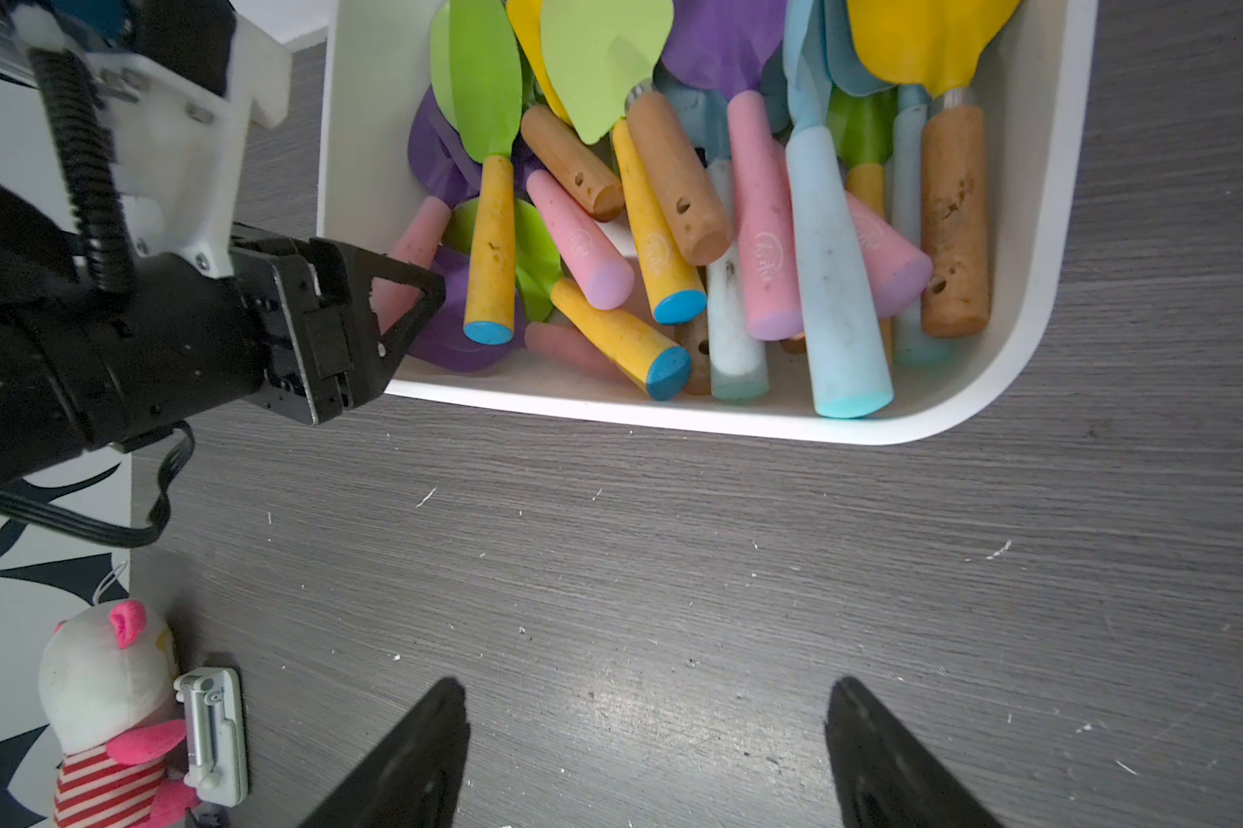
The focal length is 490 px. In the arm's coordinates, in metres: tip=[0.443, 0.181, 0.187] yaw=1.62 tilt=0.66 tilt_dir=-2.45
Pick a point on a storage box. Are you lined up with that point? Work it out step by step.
Storage box: at (1035, 65)
Spot straight below the gripper: (796, 545)
Error right in the picture ≈ 0.087 m
Error up in the picture ≈ 0.165 m
Picture right, in the arm's axes = (cos(yaw), sin(yaw)) = (cos(1.62), sin(1.62)) = (-0.049, 0.999)
Picture up, in the arm's axes = (-sin(yaw), cos(yaw)) = (-0.999, -0.049)
Move = error right * picture right + error up * picture up = 0.087 * (-0.049, 0.999) + 0.165 * (-0.999, -0.049) = (-0.169, 0.079) m
Goal = tip + move = (0.443, 0.181) + (-0.169, 0.079) = (0.274, 0.260) m
Distance to move = sqrt((-0.169)^2 + 0.079^2) = 0.187 m
Lined up (within 0.02 m)? 0.187 >= 0.02, so no
